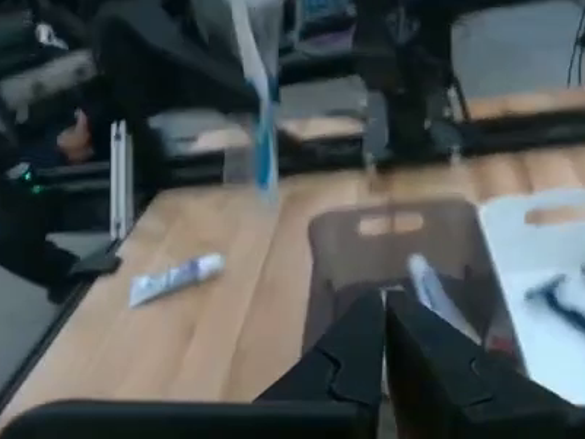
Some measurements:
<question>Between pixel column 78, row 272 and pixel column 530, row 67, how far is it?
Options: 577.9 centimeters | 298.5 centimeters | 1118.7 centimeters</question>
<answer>298.5 centimeters</answer>
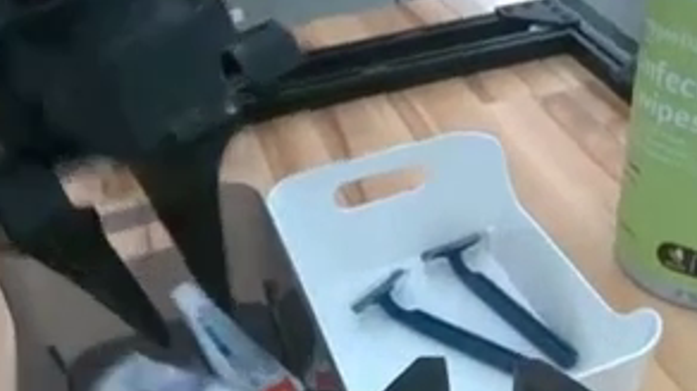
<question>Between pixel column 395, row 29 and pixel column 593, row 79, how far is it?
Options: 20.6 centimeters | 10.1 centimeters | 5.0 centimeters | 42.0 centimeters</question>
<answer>20.6 centimeters</answer>
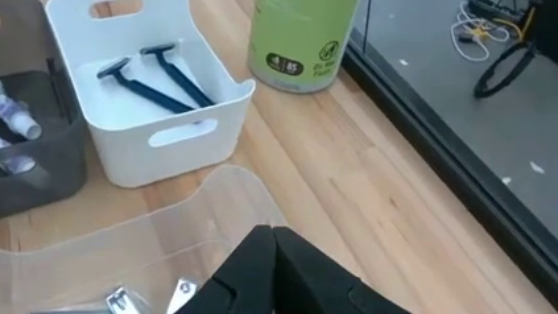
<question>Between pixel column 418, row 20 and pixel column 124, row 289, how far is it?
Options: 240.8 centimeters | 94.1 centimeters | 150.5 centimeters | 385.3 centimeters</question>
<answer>240.8 centimeters</answer>
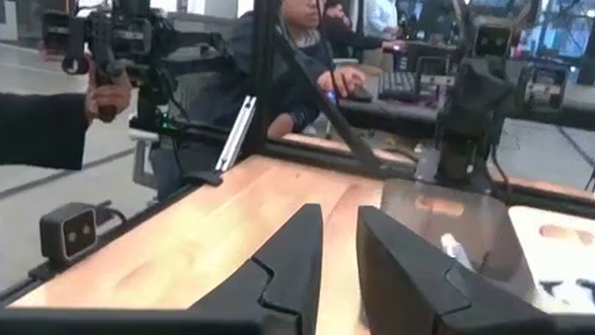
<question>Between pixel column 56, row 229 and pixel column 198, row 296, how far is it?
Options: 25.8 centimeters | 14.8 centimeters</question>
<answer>14.8 centimeters</answer>
